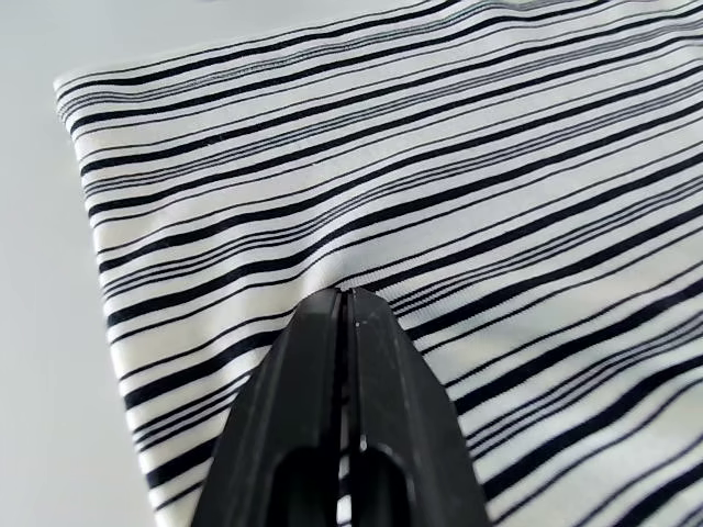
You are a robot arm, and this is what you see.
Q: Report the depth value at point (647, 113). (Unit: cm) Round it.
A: 14
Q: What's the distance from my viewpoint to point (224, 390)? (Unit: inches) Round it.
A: 3
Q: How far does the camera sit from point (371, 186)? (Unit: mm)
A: 116
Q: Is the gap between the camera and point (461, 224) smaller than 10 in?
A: Yes.
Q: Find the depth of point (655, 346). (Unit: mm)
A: 101
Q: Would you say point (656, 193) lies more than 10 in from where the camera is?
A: No.
